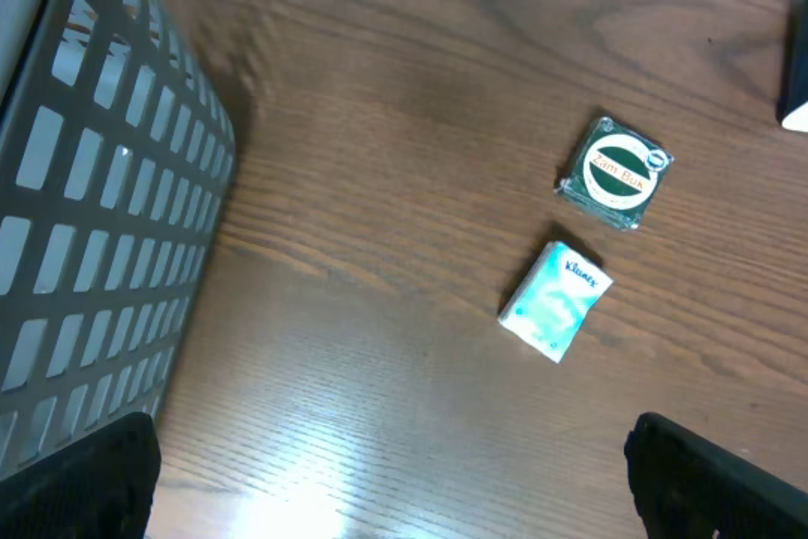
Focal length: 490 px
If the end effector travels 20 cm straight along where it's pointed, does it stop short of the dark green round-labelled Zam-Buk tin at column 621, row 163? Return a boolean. true
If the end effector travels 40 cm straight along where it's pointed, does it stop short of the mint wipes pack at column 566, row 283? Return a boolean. false
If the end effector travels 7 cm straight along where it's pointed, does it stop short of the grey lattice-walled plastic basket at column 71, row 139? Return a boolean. true
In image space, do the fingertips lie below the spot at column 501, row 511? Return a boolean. False.
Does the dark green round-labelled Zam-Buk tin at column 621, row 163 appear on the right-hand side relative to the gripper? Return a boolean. true
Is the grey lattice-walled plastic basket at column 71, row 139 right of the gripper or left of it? The answer is left.
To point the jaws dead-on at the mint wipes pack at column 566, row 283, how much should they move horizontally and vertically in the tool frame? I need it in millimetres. Aligning the claw with the mint wipes pack at column 566, row 283 in the gripper's frame takes 127 mm right and 90 mm down.
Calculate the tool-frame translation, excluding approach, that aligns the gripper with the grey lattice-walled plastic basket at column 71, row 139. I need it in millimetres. The gripper should go 111 mm left and 39 mm up.
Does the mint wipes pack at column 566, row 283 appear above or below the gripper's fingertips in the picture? The mint wipes pack at column 566, row 283 appears above the gripper's fingertips in the picture.
